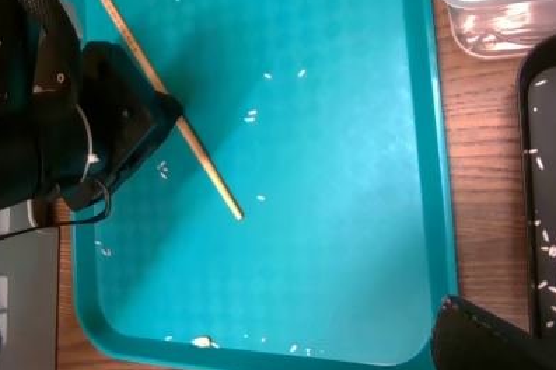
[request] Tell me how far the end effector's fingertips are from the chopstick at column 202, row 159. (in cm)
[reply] 26.5
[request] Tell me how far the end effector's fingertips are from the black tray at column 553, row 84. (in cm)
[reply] 26.6
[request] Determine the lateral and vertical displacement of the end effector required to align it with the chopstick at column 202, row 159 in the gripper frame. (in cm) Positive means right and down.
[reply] (-1.0, 8.2)
